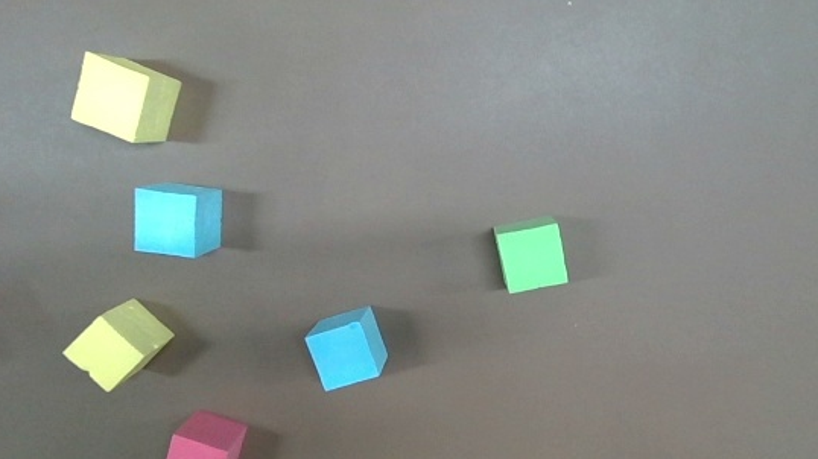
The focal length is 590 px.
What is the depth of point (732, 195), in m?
0.603
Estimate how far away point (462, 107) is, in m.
0.585
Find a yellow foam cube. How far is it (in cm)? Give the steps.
Pixel: (125, 99)
Endpoints: (115, 136), (134, 62)
Apparent size = sqrt((134 - 115)**2 + (136 - 62)**2) = 76 px
Actual size ~ 7.0 cm
Depth = focal length * actual size / apparent size = 590 * 7.0 / 76 = 54.3 cm
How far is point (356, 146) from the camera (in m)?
0.595
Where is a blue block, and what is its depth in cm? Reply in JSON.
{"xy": [345, 342], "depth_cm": 58.3}
